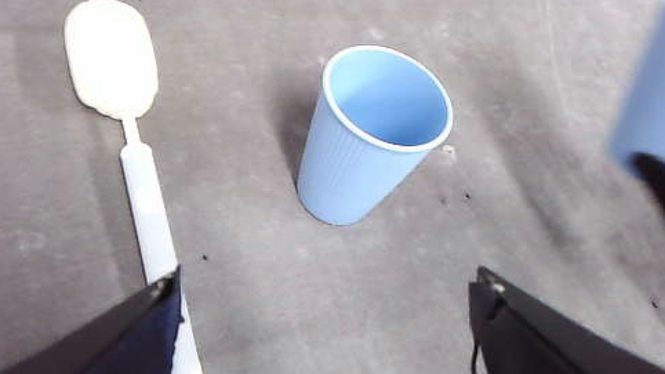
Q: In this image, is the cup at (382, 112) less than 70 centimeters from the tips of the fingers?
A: yes
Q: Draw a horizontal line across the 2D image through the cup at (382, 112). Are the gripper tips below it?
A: yes
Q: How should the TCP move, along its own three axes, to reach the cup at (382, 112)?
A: right by 3.8 centimeters, down by 4.9 centimeters, forward by 32.1 centimeters
